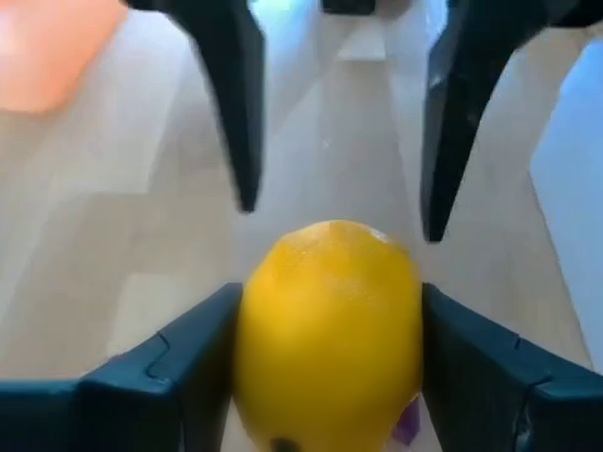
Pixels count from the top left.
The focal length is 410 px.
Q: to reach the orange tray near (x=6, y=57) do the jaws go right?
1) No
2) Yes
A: 1)
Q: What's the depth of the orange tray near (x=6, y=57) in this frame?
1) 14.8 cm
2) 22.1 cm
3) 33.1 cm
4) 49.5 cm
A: 2)
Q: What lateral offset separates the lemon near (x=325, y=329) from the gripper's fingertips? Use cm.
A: Left: 0.4 cm
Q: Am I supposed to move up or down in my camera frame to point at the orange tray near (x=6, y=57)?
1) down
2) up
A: 2)
